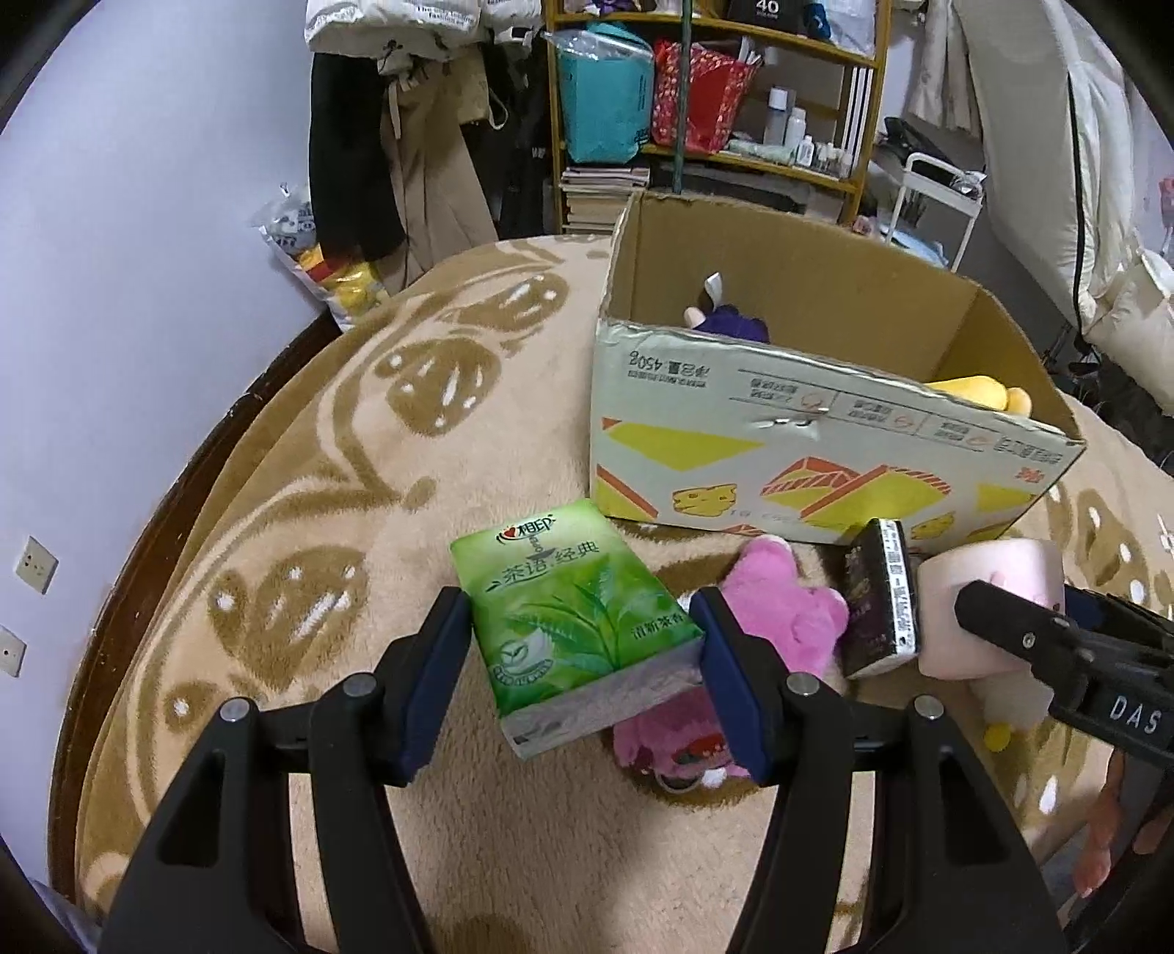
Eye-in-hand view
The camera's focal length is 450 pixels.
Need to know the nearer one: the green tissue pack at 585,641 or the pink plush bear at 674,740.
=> Comparing the green tissue pack at 585,641 with the pink plush bear at 674,740, the nearer to the camera is the green tissue pack.
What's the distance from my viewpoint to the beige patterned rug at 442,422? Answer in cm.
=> The estimated depth of the beige patterned rug at 442,422 from the camera is 28.0 cm.
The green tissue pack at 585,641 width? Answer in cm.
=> The real width of the green tissue pack at 585,641 is roughly 4.9 cm.
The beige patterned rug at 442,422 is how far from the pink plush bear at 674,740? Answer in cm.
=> The straight-line distance between the pink plush bear at 674,740 and the beige patterned rug at 442,422 is 22.8 cm.
